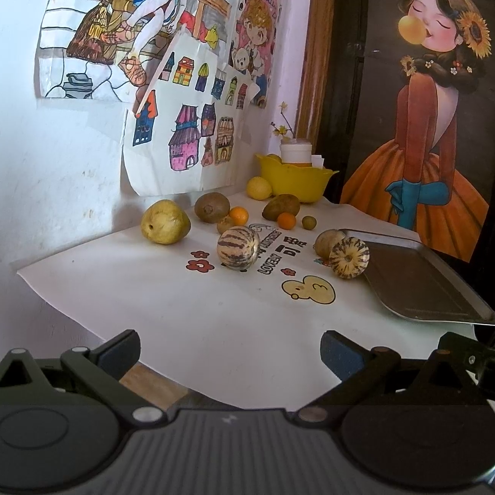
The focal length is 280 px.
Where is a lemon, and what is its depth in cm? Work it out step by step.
Location: (258, 188)
Edge pixels: (246, 188), (272, 188)
Size in pixels = 272 - 246 = 26 px
True size: about 6.1 cm
Distance = focal length * true size / size in pixels = 280 * 6.1 / 26 = 65.7 cm
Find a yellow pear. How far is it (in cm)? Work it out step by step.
Location: (165, 224)
Edge pixels: (148, 208), (180, 240)
Size in pixels = sqrt((180 - 148)^2 + (240 - 208)^2) = 45 px
True size: about 5.7 cm
Distance = focal length * true size / size in pixels = 280 * 5.7 / 45 = 35.5 cm
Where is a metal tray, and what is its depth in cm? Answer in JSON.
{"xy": [408, 277], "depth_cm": 37.6}
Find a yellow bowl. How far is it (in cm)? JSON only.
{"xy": [307, 182], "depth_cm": 65.4}
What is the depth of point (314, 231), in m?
0.512
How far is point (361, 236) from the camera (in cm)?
50.8
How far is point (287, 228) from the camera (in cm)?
49.2
